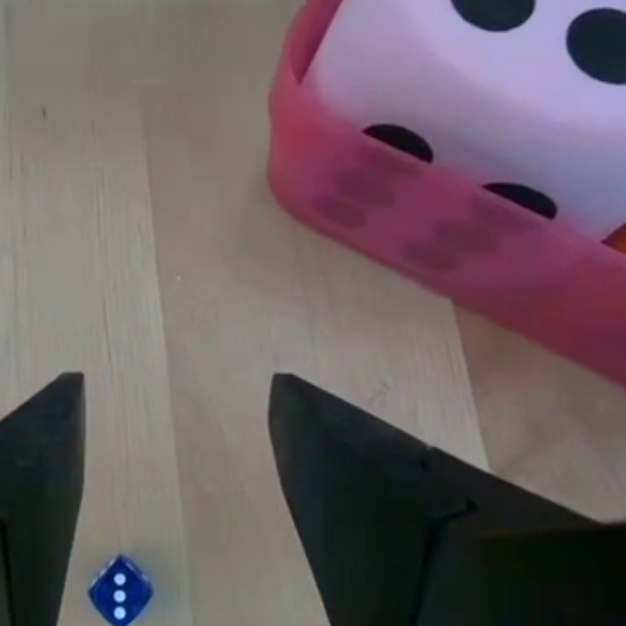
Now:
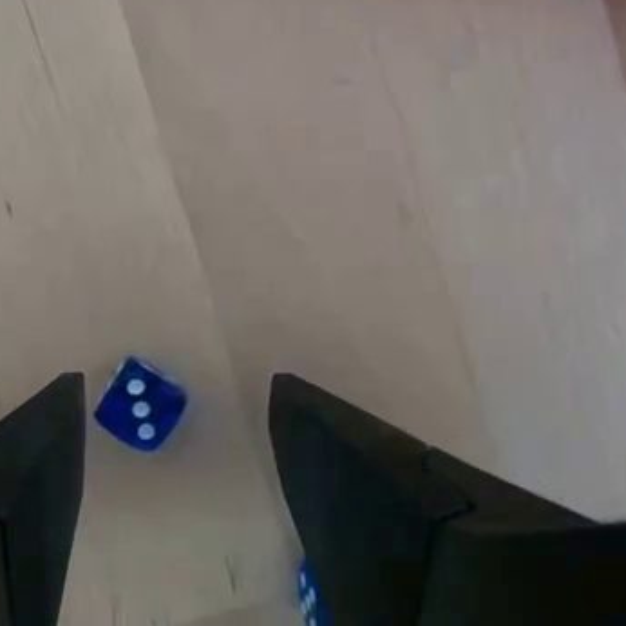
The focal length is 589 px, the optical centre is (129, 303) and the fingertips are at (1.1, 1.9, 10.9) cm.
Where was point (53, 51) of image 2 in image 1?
[114, 338]
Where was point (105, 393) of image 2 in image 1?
[99, 577]
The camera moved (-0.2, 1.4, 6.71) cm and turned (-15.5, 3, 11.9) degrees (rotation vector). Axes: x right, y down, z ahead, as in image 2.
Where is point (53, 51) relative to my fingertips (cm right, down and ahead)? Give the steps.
In image 1: (114, 338)
Lens distortion: small
Without the rotation = (114, 338) rotated by (15.5, -3, -11.9) degrees = (73, 183)
Parallax in y = 183 − 51 = 132 px
Pixels from centre = 183 − 303 = -120 px
Depth = (focal length × move down − pixels from centre × move ahead) / parallax = (589 × 1.4 − (-120) × 6.71) / 132 = (824.6 − (-805.2)) / 132 = 1629.8 / 132 = 12.3 cm
Right of the camera = (x − centre x) × depth / focal length = (53 − 129) × 12.3 / 589 = -1.6 cm
Down from the camera = (y − centre y) × depth / focal length = (51 − 303) × 12.3 / 589 = -5.3 cm
From the fingertips = (right, down, depth) − fingertips = (-1.6, -5.3, 12.3) − (1.1, 1.9, 10.9) = (-2.7, -7.2, 1.4) cm
Between the fingers? no
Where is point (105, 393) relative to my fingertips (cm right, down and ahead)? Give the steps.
In image 1: (99, 577)
Lens distortion: small, but the point shifts too little to triangulate reliably
Estimated depth ≈ 11.0 cm
Right of the camera = (x − centre x) × depth / focal length = (105 − 129) × 11.0 / 589 = -0.4 cm
Down from the camera = (y − centre y) × depth / focal length = (393 − 303) × 11.0 / 589 = 1.7 cm
From the fingertips = (right, down, depth) − fingertips = (-0.4, 1.7, 11.0) − (1.1, 1.9, 10.9) = (-1.5, -0.2, 0.1) cm
Between the fingers? yes
